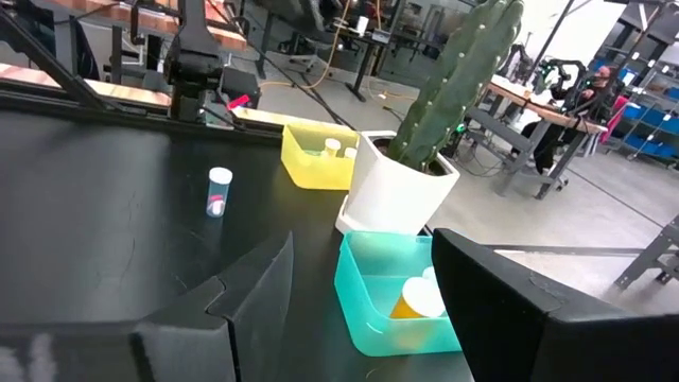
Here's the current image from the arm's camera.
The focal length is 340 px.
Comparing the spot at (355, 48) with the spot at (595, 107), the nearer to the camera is the spot at (595, 107).
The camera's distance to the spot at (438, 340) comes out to 0.34 m.
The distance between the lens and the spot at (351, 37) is 4.03 m.
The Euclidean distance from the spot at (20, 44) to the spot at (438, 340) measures 0.66 m.
